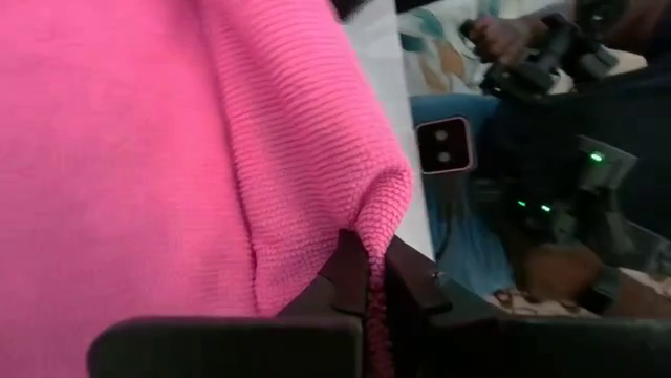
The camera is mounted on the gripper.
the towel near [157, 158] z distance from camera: 0.103 meters.
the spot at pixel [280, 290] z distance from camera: 0.121 meters.
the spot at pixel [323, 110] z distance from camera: 0.105 meters.
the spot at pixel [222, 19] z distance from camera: 0.118 meters.
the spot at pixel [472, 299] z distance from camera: 0.064 meters.
